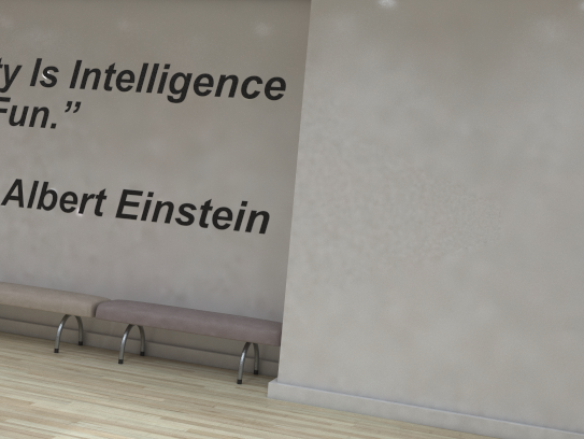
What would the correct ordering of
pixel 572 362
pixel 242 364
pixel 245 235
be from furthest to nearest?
pixel 245 235
pixel 242 364
pixel 572 362

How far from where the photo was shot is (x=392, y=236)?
7.83 m

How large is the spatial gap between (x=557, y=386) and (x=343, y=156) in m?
2.43

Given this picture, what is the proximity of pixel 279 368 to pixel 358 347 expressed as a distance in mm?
711

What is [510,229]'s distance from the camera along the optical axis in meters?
7.59

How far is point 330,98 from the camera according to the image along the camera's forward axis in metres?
7.94

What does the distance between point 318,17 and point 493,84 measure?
1.51 metres

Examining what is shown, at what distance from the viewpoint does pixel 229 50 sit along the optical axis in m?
9.06

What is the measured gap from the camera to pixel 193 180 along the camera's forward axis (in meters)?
9.18

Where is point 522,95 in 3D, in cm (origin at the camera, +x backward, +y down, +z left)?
(-754, -96, -176)

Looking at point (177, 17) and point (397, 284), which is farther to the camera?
point (177, 17)

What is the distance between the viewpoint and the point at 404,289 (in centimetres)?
781

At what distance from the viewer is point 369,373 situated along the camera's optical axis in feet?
25.9

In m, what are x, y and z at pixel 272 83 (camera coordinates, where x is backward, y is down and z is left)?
(-8.95, -1.28, 0.18)

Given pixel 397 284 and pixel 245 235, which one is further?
pixel 245 235

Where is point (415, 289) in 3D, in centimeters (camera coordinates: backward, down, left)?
(-779, 56, -98)

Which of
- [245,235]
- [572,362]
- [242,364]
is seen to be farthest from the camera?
[245,235]

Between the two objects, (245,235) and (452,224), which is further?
(245,235)

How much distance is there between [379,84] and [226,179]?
6.45 feet

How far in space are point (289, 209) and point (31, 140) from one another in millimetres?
2852

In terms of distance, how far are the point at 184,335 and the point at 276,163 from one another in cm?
191

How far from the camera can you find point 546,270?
7.52 m

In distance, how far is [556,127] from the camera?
24.5 ft
